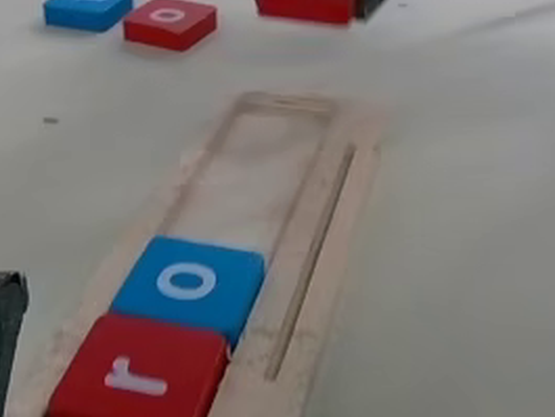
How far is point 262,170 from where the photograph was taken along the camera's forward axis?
243 millimetres

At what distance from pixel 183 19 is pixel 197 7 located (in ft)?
0.039

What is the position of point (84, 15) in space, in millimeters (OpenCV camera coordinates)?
(-79, -79, 340)

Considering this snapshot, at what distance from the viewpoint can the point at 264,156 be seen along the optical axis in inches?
9.86

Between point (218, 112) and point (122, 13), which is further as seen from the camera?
point (122, 13)

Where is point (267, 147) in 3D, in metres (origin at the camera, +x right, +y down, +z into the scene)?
(-0.003, -0.018, 0.256)

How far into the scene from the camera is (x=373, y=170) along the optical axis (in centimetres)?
24.7

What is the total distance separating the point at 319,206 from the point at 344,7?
4.34 inches

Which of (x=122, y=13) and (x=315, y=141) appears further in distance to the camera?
(x=122, y=13)

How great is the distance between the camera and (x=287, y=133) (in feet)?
0.864

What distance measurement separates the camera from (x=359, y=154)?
250 mm

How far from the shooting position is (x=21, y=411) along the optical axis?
0.524 feet

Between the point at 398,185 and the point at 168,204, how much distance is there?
6.9 centimetres

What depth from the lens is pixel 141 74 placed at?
30.8 centimetres

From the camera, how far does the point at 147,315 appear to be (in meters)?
0.178

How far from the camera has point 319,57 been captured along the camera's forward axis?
1.017ft

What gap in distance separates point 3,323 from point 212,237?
0.121m

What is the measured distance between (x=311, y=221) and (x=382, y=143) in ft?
0.190

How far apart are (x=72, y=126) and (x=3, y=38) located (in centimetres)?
8.9

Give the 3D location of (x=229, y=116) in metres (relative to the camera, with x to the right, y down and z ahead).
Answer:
(-0.016, -0.029, 0.269)
